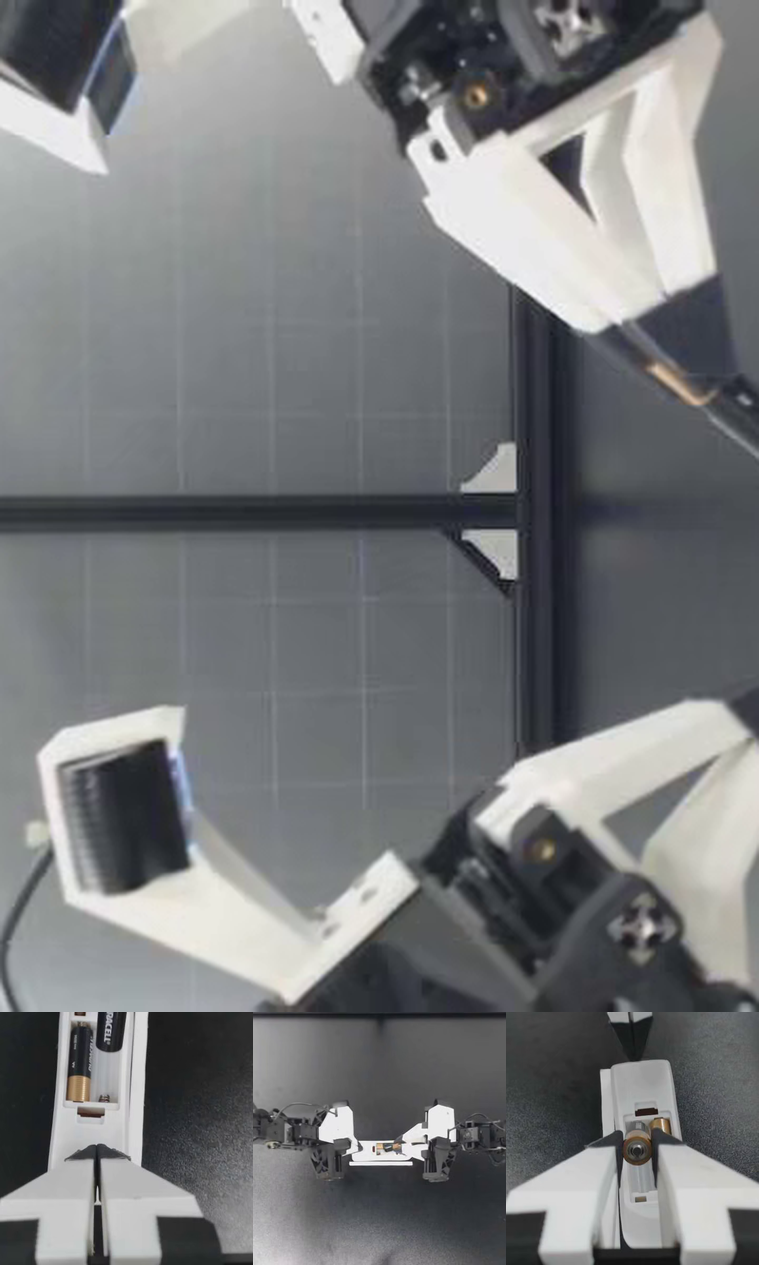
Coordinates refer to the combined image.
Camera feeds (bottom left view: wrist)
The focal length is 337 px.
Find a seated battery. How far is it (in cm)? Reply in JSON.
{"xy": [81, 1064], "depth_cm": 19.2}
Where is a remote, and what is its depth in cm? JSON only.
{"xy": [137, 1091], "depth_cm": 21.1}
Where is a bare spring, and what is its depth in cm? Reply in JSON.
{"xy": [104, 1097], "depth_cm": 19.5}
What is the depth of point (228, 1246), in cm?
20.7
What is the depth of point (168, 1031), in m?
0.231
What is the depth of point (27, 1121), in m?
0.220
